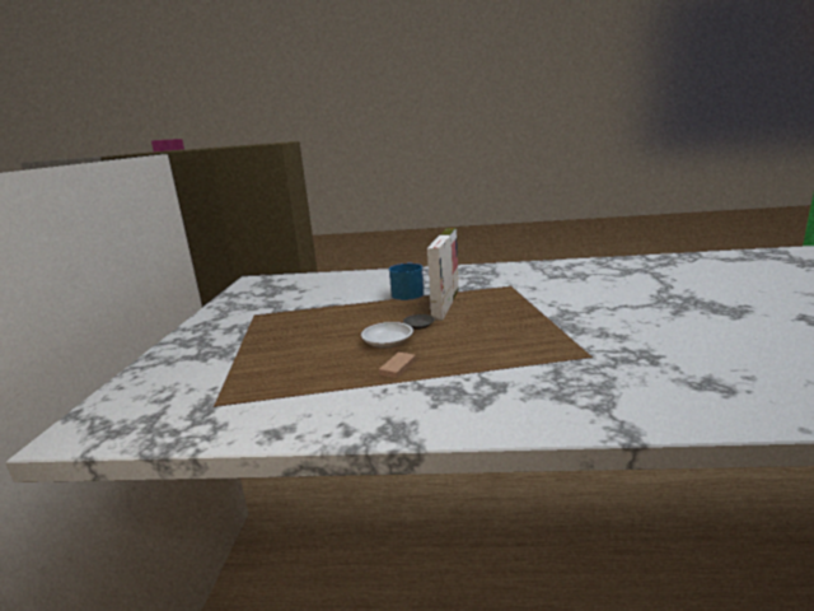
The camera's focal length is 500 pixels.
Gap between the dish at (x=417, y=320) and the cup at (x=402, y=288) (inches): 4.2
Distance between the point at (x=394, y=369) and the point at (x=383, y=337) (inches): 4.9
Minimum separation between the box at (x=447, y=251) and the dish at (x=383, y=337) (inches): 2.4
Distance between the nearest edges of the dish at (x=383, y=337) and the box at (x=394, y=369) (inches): 1.1
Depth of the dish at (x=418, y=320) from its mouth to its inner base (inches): 0.3
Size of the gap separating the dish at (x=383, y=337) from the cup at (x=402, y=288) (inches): 5.7
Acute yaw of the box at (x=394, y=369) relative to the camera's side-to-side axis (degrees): 62
